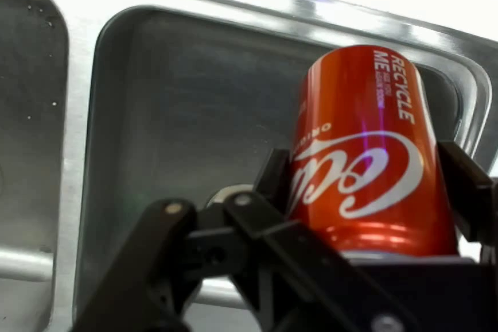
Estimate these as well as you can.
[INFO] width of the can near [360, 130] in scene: 2 in
